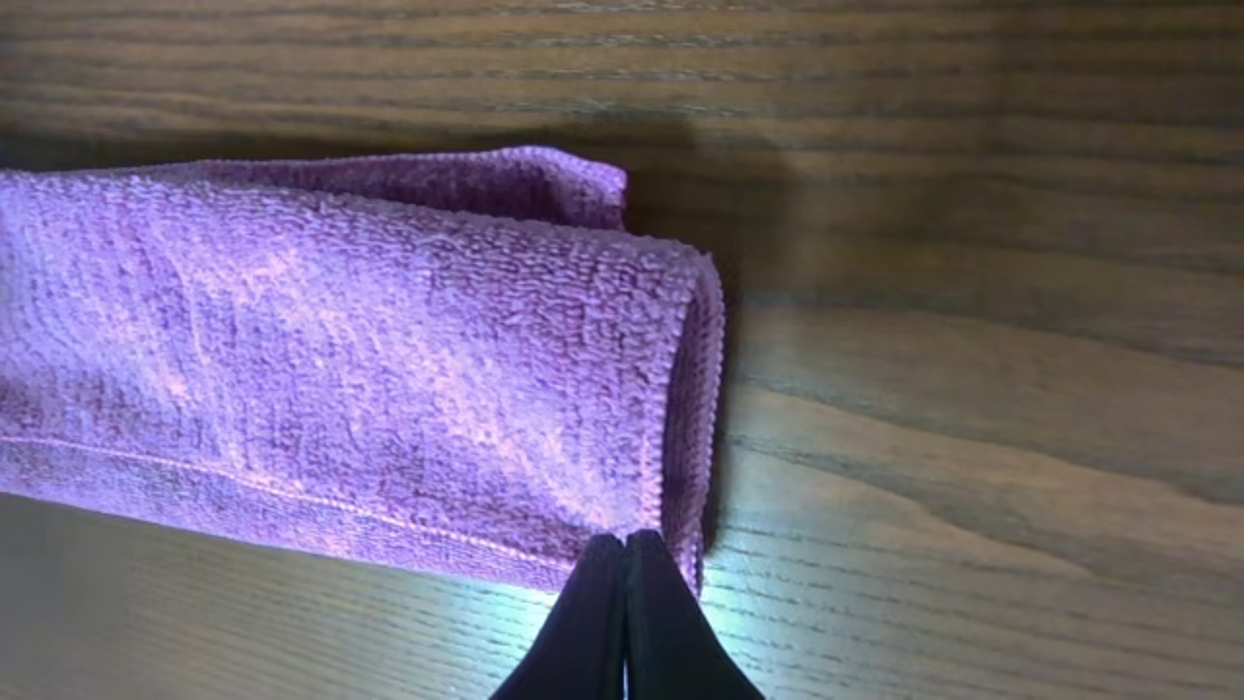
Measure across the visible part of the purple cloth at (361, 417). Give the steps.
Physical size: about 10.5 cm
Opposite edges: (361, 158), (361, 559)
Size in the image = 559 - 158 = 401 px
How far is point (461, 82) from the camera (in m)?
0.148
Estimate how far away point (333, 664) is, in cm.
20.1
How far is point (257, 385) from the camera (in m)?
0.162
